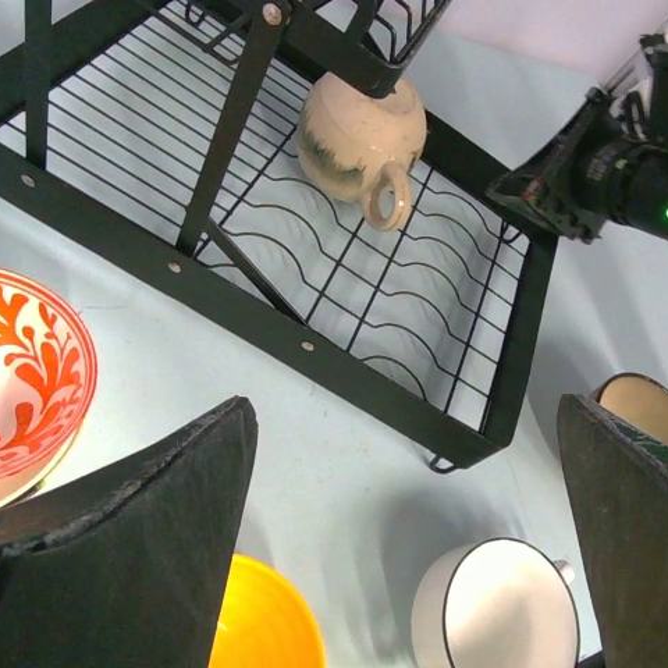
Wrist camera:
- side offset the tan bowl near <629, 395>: right 8 in
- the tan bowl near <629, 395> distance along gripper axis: 8 in
